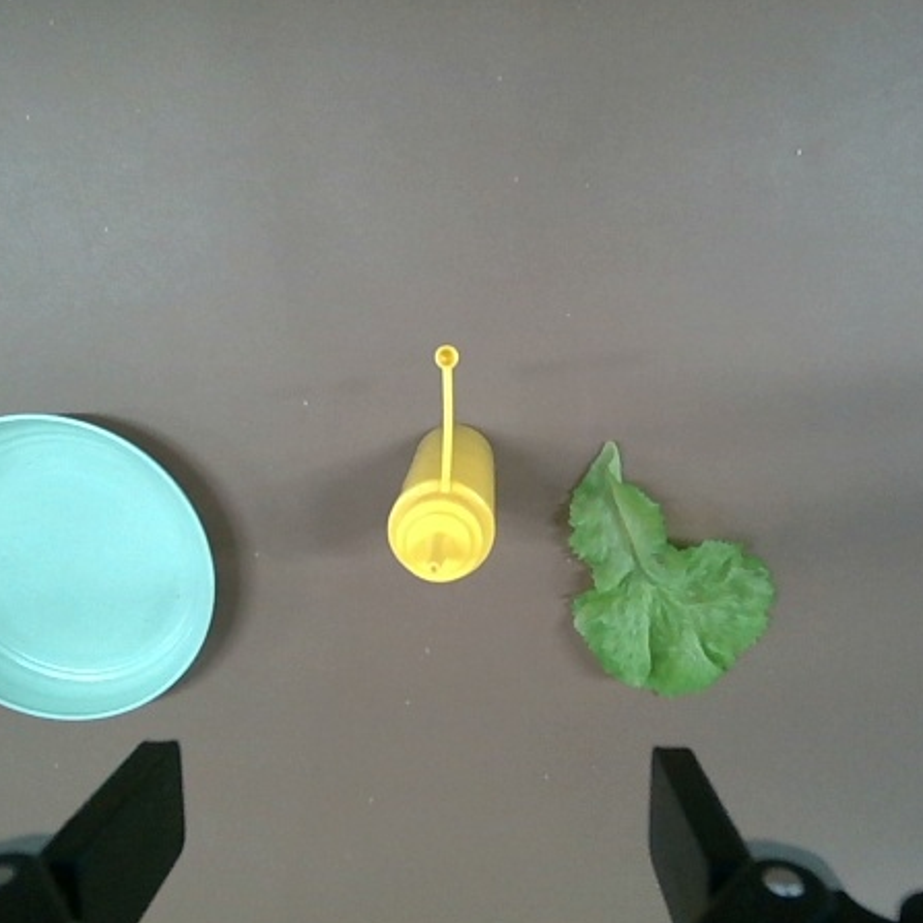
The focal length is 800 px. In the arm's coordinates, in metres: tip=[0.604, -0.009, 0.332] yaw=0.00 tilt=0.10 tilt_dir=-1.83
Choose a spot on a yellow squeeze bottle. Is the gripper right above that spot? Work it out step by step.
Yellow squeeze bottle: at (440, 521)
Where the gripper would land: (456, 527)
Offset right in the picture ~ -0.006 m
Offset up in the picture ~ 0.002 m
Picture right, in the arm's axes = (cos(yaw), sin(yaw)) = (cos(0.00), sin(0.00)) = (1.000, 0.000)
Picture up, in the arm's axes = (-sin(yaw), cos(yaw)) = (0.000, 1.000)
Move = offset right * picture right + offset up * picture up = -0.006 * (1.000, 0.000) + 0.002 * (0.000, 1.000) = (-0.006, 0.002) m
Target = tip + move = (0.604, -0.009) + (-0.006, 0.002) = (0.598, -0.007) m
Length of the move = sqrt((-0.006)**2 + 0.002**2) = 0.006 m
Lined up (within 0.02 m)? 0.006 < 0.02, so yes
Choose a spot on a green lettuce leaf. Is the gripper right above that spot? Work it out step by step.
Green lettuce leaf: at (670, 614)
Where the gripper would land: (456, 527)
Offset right in the picture ~ 0.126 m
Offset up in the picture ~ -0.098 m
Picture right, in the arm's axes = (cos(yaw), sin(yaw)) = (cos(0.00), sin(0.00)) = (1.000, 0.000)
Picture up, in the arm's axes = (-sin(yaw), cos(yaw)) = (0.000, 1.000)
Move = offset right * picture right + offset up * picture up = 0.126 * (1.000, 0.000) + (-0.098) * (0.000, 1.000) = (0.126, -0.098) m
Target = tip + move = (0.604, -0.009) + (0.126, -0.098) = (0.730, -0.107) m
Length of the move = sqrt(0.126**2 + (-0.098)**2) = 0.160 m
Lined up (within 0.02 m)? 0.160 >= 0.02, so no
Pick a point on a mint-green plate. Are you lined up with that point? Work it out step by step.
Mint-green plate: at (54, 564)
Where the gripper would land: (456, 527)
Offset right in the picture ~ -0.261 m
Offset up in the picture ~ -0.064 m
Picture right, in the arm's axes = (cos(yaw), sin(yaw)) = (cos(0.00), sin(0.00)) = (1.000, 0.000)
Picture up, in the arm's axes = (-sin(yaw), cos(yaw)) = (0.000, 1.000)
Move = offset right * picture right + offset up * picture up = -0.261 * (1.000, 0.000) + (-0.064) * (0.000, 1.000) = (-0.261, -0.064) m
Target = tip + move = (0.604, -0.009) + (-0.261, -0.064) = (0.343, -0.073) m
Length of the move = sqrt((-0.261)**2 + (-0.064)**2) = 0.269 m
Lined up (within 0.02 m)? 0.269 >= 0.02, so no
